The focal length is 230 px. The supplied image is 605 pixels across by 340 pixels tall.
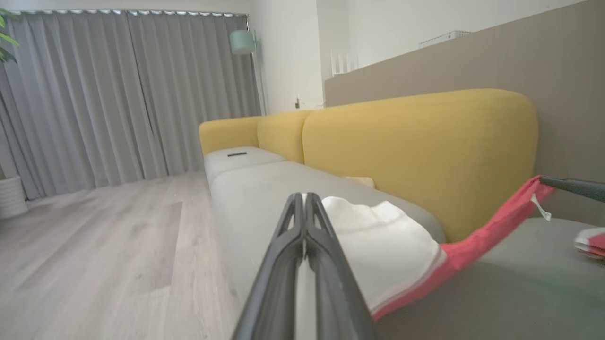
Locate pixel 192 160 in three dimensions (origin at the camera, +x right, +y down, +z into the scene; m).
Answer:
(-1.600, -0.288, 3.355)

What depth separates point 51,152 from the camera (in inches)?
104.76

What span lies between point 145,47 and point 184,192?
2052 millimetres

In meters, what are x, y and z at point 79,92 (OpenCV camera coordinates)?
(-2.714, -1.070, 2.676)

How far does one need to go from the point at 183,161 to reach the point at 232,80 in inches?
54.06

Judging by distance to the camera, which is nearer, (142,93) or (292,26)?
(292,26)

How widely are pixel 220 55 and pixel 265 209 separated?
326.7 centimetres

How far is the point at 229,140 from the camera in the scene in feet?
8.618

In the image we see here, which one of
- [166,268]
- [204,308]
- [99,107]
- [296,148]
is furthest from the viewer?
[99,107]

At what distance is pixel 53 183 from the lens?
2.723 m

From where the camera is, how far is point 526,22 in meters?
0.657

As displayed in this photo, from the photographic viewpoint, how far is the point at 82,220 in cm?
181.1

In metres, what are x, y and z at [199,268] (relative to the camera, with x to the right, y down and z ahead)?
(-0.483, 0.421, 1.077)

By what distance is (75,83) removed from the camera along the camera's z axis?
2.644 metres

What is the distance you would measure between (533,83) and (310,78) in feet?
5.040

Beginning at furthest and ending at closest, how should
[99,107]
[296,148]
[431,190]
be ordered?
[99,107], [296,148], [431,190]

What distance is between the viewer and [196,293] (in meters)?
0.913

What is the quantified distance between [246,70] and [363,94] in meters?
2.581

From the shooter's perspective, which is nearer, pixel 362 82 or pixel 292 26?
pixel 362 82

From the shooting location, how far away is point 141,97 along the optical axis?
293.2 centimetres

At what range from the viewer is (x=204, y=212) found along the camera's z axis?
175.9 centimetres

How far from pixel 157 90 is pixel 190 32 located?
90.2 centimetres

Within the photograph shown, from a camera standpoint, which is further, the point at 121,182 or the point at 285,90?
the point at 121,182
